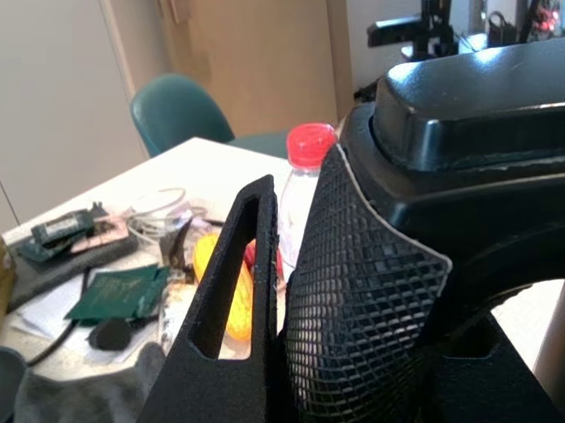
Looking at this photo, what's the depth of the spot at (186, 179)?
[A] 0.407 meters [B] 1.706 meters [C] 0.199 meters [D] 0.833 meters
[D] 0.833 meters
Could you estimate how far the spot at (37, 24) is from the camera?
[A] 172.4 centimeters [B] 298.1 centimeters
[A] 172.4 centimeters
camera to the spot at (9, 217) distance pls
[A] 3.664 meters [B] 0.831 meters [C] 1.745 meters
[C] 1.745 meters
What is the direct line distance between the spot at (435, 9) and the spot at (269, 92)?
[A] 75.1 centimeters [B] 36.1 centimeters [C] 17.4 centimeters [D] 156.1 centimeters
[D] 156.1 centimeters
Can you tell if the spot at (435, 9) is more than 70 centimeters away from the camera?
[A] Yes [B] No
[A] Yes
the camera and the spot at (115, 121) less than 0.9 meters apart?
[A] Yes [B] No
[B] No
